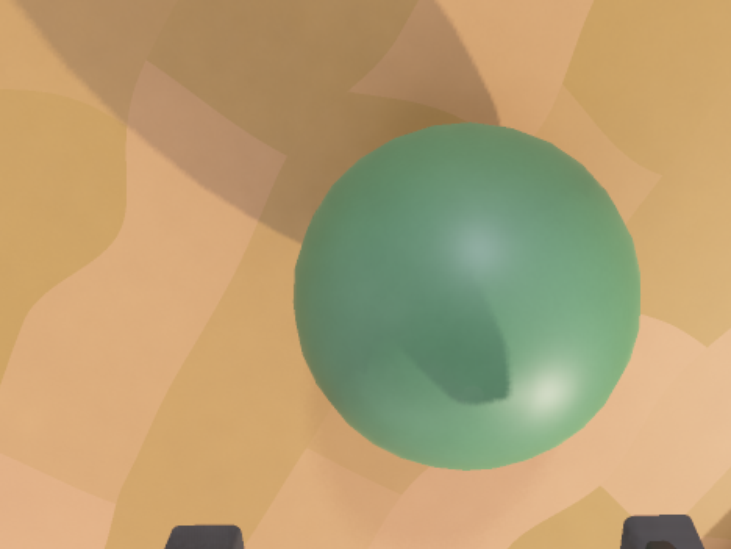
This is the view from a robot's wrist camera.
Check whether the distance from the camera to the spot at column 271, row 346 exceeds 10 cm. Yes.
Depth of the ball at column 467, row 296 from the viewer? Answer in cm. ~9.5 cm.
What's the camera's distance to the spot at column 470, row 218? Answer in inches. ~3.8 in.
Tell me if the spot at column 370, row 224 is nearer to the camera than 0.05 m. No.
